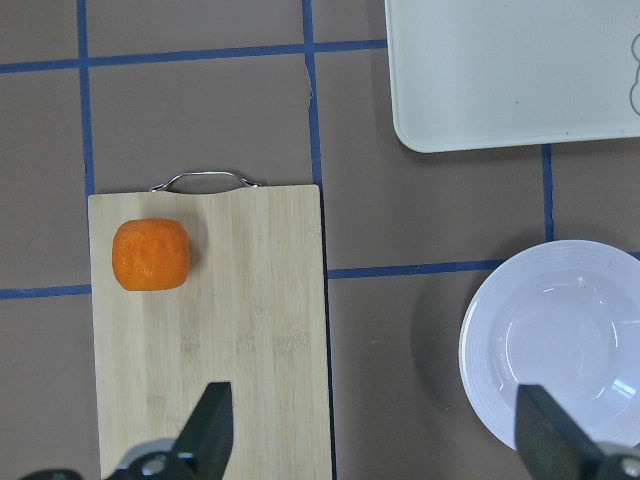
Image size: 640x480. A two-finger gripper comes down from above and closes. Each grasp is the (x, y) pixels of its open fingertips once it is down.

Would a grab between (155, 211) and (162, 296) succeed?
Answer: Yes

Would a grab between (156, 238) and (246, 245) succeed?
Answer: No

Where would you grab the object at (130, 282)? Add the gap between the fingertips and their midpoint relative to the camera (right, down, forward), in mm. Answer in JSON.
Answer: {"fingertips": [[109, 254], [199, 253]], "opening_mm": 86, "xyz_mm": [-159, 12, 440]}

